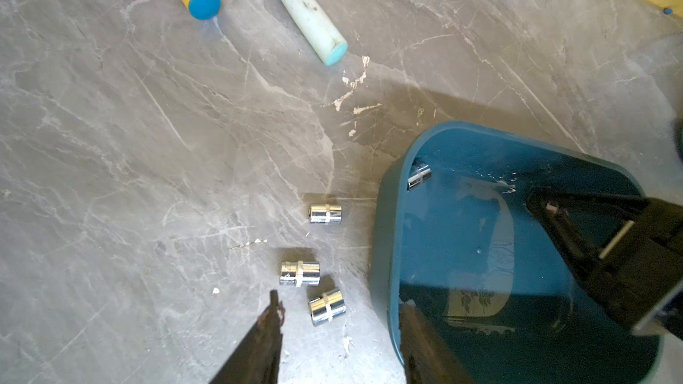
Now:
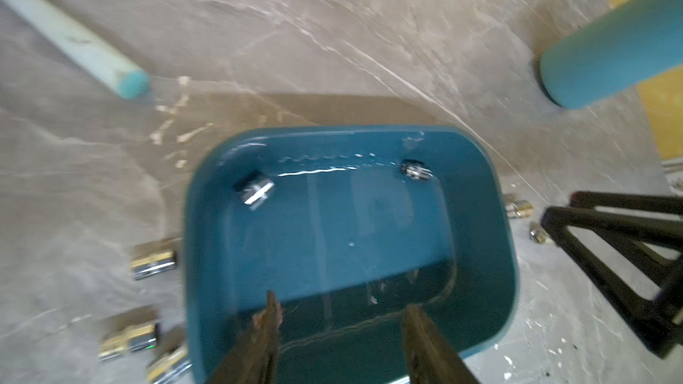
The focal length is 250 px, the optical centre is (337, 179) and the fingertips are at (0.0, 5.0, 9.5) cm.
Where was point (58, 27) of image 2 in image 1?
out of view
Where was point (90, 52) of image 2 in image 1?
[316, 17]
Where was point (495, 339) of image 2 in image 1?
out of view
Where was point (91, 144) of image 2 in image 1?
[290, 96]
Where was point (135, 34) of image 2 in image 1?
[337, 10]
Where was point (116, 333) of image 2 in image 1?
[290, 263]
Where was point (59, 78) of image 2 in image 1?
[278, 34]
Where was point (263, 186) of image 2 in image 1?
[423, 172]
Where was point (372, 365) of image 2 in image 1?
[493, 370]
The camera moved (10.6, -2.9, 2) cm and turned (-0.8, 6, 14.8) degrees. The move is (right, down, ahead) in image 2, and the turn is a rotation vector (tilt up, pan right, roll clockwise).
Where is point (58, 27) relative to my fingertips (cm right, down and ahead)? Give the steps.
Same point in image 1: out of view, so can't triangulate
Estimated depth ≈ 17.4 cm
Right of the camera ≈ -19.5 cm
Down from the camera ≈ -9.9 cm
From the fingertips = (right, down, depth) - fingertips = (-19.5, -9.9, 17.4) - (0.0, 5.0, 9.5) = (-19.5, -14.9, 7.9) cm
Between the fingers? no
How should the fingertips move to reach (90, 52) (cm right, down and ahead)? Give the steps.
Same point in image 1: (316, 17)
Lens distortion: small
Corrected for the turn = (316, 17) rotated by (0.8, -6, -14.8) degrees = (246, 23)
Disparity in x = 246 - 90 = 156 px
Pixels from centre = 246 - 337 = -91 px
Depth = (focal length * move right - pixels from centre * move ahead) / disparity = (250 * 10.6 - (-91) * 2) / 156 = (2650 - (-182)) / 156 = 2832 / 156 = 18.2 cm
Right of the camera ≈ -18.1 cm
Down from the camera ≈ -8.6 cm
From the fingertips = (right, down, depth) - fingertips = (-18.1, -8.6, 18.2) - (0.0, 5.0, 9.5) = (-18.1, -13.6, 8.7) cm
Between the fingers? no
